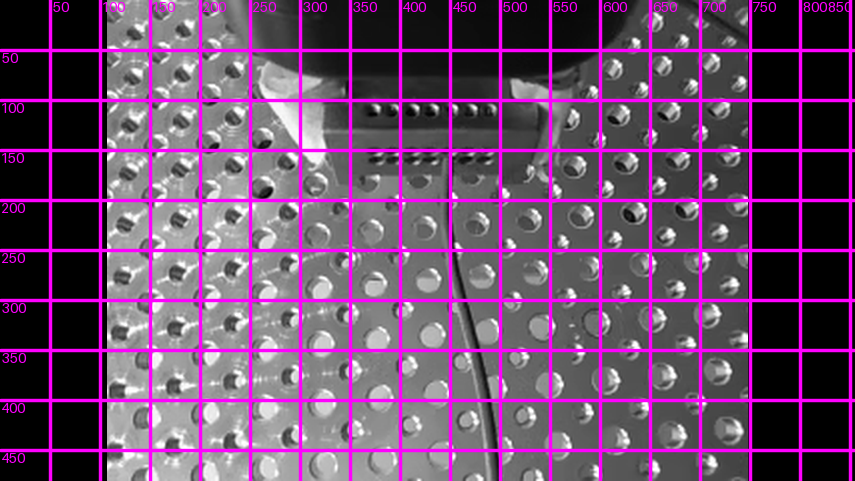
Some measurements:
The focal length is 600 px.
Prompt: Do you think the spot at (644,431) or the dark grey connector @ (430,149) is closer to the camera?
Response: the dark grey connector @ (430,149)

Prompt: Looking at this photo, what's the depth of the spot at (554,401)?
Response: 21.2 cm

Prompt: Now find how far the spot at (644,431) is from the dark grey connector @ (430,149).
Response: 14.2 cm

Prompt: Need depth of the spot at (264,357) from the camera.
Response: 21.9 cm

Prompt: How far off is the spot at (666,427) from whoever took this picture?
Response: 21.1 cm

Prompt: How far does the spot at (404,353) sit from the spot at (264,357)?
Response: 5.0 cm

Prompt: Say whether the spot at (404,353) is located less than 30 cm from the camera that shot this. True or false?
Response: true

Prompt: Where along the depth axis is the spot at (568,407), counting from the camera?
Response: 21.2 cm

